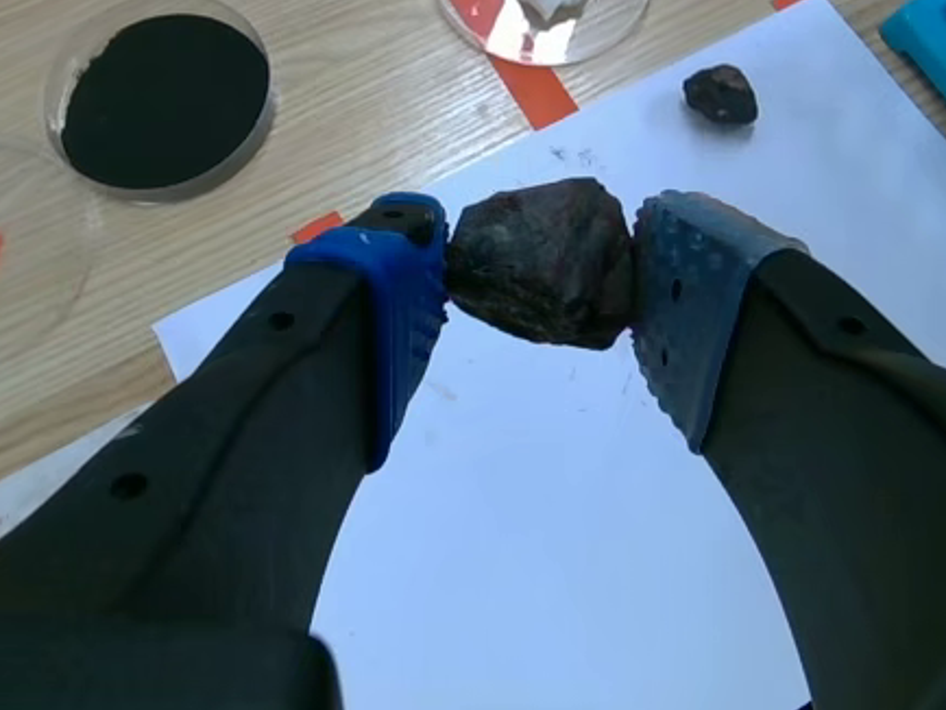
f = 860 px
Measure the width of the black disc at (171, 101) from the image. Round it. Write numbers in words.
eight centimetres
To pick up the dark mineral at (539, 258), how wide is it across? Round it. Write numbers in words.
three centimetres
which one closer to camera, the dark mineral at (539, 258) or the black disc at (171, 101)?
the dark mineral
